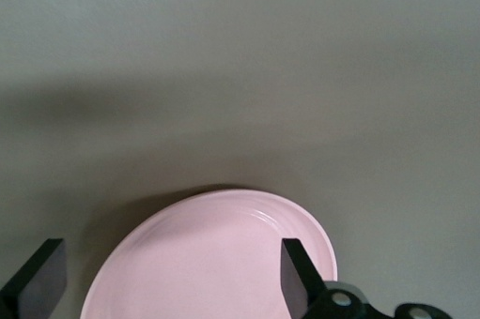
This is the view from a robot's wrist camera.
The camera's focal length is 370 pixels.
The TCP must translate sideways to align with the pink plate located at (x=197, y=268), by 1cm to the right.
